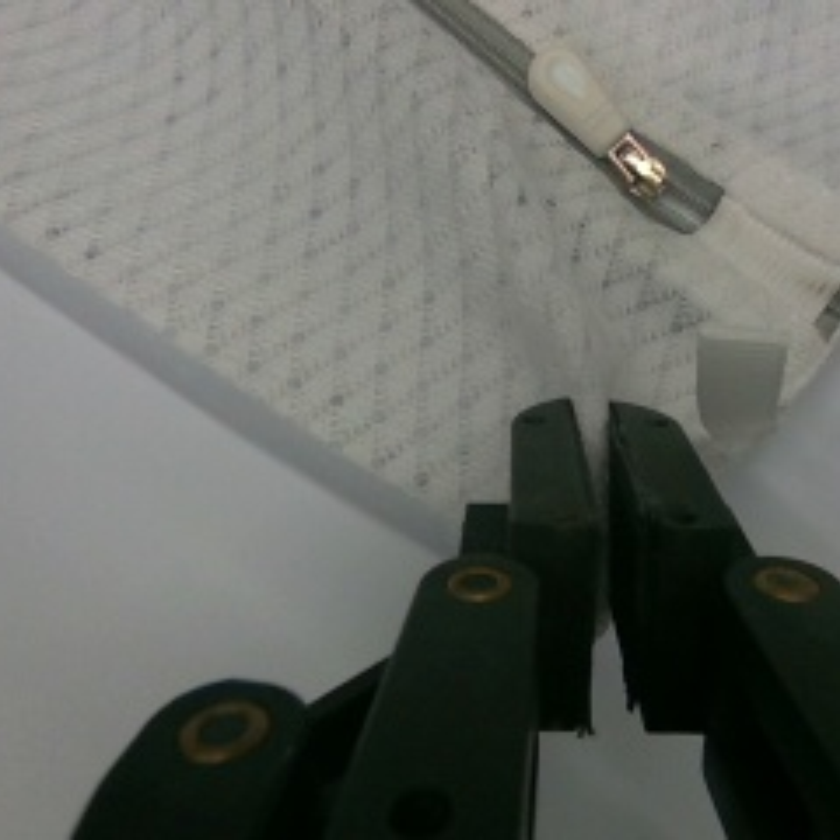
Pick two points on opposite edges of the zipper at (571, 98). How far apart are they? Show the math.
True size ≈ 1.0 cm
Edges: (550, 122), (593, 76)
Apparent size = √((593 − 550)² + (122 − 76)²) = 63 px
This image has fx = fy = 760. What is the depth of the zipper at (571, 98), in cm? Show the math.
Depth = focal length × true size ÷ apparent size = 760 × 1.0 ÷ 63 = 12.1 cm
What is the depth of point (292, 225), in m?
0.121
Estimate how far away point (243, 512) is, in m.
0.124
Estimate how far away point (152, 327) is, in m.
0.114
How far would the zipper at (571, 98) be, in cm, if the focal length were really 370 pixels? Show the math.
Depth = focal length × true size ÷ apparent size = 370 × 1.0 ÷ 63 = 5.9 cm
